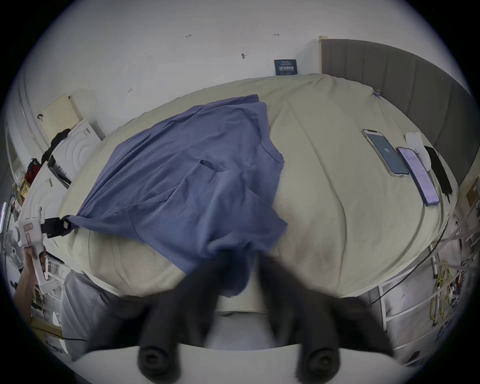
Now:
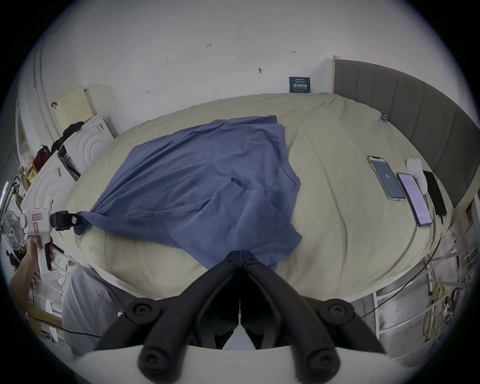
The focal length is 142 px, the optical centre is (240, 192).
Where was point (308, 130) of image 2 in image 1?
[294, 107]
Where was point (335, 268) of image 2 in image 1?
[332, 262]
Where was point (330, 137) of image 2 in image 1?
[318, 112]
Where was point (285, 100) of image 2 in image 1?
[269, 82]
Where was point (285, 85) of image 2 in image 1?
[271, 68]
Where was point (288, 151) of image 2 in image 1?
[269, 128]
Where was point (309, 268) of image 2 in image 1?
[298, 264]
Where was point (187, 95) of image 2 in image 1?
[169, 88]
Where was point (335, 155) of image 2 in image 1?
[324, 129]
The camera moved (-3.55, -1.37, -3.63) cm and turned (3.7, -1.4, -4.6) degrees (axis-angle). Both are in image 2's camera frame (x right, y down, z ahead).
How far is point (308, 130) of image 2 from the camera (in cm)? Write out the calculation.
Match in image 1: (294, 107)
Lens distortion: too large to triangulate
Estimated depth ≈ 38.9 cm
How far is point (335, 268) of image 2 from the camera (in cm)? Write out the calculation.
Match in image 1: (332, 262)
Lens distortion: too large to triangulate
Estimated depth ≈ 15.4 cm
